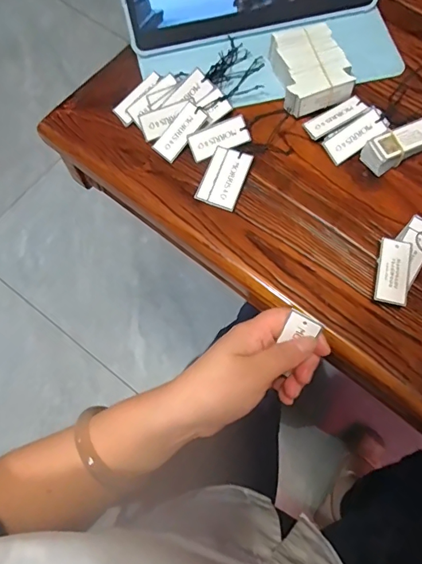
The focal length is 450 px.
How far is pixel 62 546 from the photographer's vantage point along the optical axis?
0.224 m

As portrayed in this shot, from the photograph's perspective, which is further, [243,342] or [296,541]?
[296,541]

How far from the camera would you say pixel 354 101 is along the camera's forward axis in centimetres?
42.8

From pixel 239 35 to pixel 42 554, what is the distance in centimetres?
47.5

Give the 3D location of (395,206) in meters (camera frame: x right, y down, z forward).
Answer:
(0.172, -0.070, 0.414)

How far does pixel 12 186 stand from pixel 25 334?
481 mm

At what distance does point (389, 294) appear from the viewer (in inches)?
14.51

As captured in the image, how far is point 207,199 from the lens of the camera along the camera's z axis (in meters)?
0.411

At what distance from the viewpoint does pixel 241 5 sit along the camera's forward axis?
45.7cm

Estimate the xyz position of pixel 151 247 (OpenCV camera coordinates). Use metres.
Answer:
(-0.158, -0.092, 1.184)

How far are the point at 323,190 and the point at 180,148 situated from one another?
142mm

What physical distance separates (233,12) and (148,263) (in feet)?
2.547

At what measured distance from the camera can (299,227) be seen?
0.406 m

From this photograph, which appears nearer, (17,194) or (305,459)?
(305,459)

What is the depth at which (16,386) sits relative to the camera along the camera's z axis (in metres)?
1.068

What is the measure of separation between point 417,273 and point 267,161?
0.546 ft

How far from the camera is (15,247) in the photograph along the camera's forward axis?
1.227 m

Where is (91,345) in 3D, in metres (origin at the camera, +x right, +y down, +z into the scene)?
(-0.304, 0.161, 1.131)

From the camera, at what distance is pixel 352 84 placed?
431 mm

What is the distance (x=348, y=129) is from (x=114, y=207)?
0.865 meters

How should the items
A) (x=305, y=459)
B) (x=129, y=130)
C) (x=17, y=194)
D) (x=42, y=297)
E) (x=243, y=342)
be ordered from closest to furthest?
(x=243, y=342) < (x=129, y=130) < (x=305, y=459) < (x=42, y=297) < (x=17, y=194)

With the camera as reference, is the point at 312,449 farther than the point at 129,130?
Yes

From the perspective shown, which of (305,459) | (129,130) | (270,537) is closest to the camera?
(270,537)
